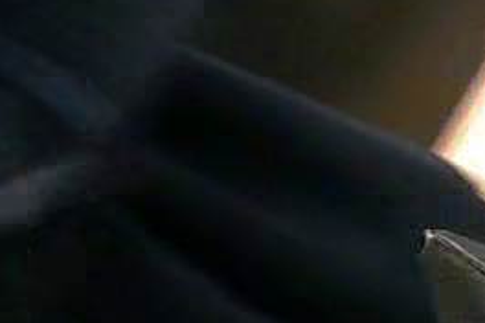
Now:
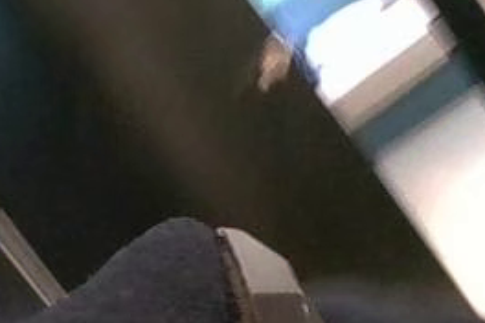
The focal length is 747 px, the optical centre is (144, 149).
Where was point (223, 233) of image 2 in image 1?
on the gripper
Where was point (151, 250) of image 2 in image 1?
on the gripper
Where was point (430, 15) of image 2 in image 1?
out of view
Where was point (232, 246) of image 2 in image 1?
on the gripper
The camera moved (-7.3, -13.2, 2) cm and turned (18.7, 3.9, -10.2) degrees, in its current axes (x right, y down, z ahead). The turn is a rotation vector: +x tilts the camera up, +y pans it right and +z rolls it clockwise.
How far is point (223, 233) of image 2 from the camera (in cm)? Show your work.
Match in image 1: it moves with the camera, so can't triangulate
Depth ≈ 9.9 cm
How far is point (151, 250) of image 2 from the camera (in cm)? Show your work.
Match in image 1: it moves with the camera, so can't triangulate
Depth ≈ 9.2 cm
